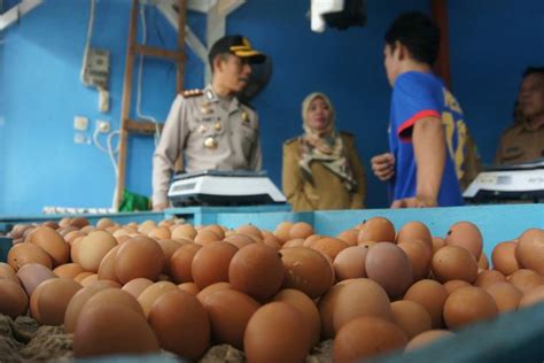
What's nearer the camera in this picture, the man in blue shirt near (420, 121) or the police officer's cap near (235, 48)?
the man in blue shirt
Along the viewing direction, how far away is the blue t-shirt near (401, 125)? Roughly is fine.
about 2.5 m
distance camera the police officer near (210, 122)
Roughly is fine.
about 3.4 m
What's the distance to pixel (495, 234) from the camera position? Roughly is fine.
about 1.9 m
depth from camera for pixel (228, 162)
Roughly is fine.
about 3.4 m
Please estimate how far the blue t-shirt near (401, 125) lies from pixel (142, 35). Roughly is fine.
about 2.3 m
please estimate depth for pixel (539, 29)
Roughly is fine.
about 4.3 m
